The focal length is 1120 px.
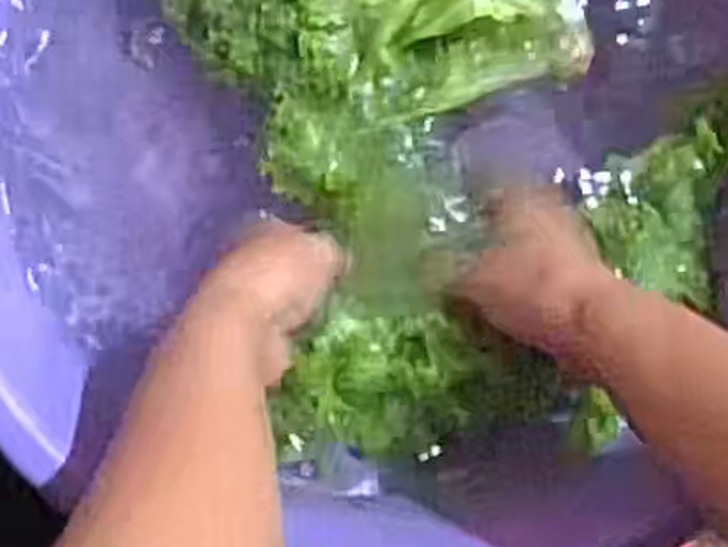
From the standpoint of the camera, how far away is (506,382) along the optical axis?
562mm

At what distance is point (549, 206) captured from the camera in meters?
0.543

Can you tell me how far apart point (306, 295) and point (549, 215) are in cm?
12.3

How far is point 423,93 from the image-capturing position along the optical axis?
1.780 ft

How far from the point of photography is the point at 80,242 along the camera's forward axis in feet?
1.884

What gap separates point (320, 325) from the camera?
537mm

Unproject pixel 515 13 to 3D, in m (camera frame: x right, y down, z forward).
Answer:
(0.073, -0.125, 0.525)

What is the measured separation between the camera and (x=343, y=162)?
52.8cm

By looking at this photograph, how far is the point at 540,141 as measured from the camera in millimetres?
595

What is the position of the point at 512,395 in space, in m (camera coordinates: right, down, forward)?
(0.074, 0.060, 0.563)

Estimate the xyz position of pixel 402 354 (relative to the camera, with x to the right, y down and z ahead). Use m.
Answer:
(0.019, 0.038, 0.545)

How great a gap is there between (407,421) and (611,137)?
7.30 inches

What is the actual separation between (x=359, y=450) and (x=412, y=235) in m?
0.112

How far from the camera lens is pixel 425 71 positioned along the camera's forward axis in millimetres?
539

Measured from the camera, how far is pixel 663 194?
0.564 m
